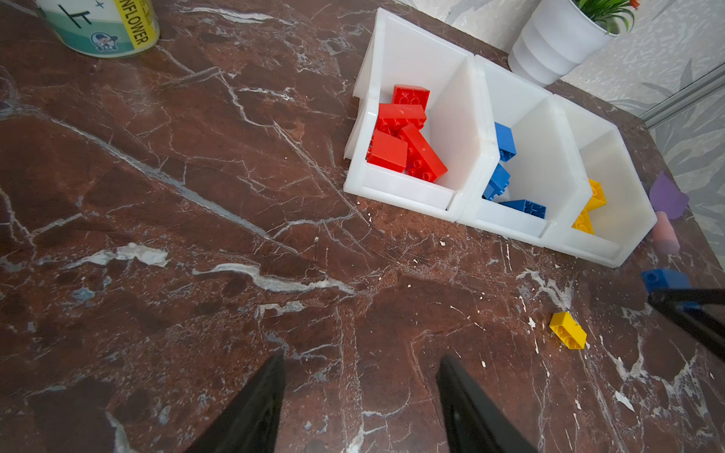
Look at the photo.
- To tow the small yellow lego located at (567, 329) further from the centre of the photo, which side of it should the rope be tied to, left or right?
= right
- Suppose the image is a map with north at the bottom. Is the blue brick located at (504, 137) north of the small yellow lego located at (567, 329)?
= no
